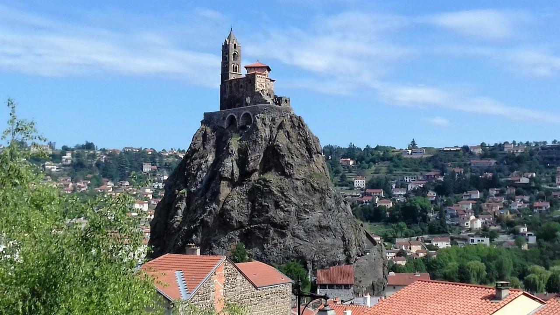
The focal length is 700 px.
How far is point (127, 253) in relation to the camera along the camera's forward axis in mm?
16297

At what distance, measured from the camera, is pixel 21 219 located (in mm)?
16281

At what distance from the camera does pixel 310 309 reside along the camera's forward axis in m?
43.9

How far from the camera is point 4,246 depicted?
16750 millimetres

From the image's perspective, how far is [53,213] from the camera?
1794 centimetres

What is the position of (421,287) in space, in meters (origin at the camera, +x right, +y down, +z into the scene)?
(4.57, 4.20, 22.66)

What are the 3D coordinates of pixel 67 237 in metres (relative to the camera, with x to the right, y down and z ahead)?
(-4.76, 1.80, 15.66)

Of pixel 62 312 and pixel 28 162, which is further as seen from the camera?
pixel 28 162

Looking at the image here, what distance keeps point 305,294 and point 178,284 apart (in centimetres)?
920

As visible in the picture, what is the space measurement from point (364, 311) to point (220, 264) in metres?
5.68

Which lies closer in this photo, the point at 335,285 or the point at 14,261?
the point at 14,261

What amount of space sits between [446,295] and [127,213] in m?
10.5

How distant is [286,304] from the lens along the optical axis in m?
31.2

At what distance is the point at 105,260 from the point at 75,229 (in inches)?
47.2

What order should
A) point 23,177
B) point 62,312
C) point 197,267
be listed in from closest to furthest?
1. point 62,312
2. point 23,177
3. point 197,267

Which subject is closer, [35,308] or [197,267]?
[35,308]

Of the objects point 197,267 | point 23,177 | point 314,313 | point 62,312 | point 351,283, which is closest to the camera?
point 62,312

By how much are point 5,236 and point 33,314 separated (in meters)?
2.57

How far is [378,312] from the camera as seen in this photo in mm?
22016

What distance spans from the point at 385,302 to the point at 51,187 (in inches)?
429

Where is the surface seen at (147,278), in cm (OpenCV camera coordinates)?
(-323, 293, 1702)

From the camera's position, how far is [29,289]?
14852 mm

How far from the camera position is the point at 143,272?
1928 cm
